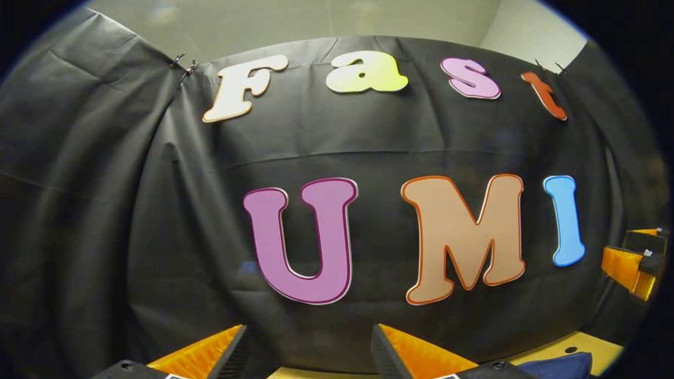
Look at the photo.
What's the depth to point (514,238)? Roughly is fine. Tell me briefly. Measured from the camera, point (514,238) is 46 cm away.
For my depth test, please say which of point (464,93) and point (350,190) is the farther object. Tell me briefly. Of point (464,93) and point (350,190), the more remote from the camera is point (464,93).
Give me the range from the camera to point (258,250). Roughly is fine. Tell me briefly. Point (258,250) appears at a camera distance of 54 cm.
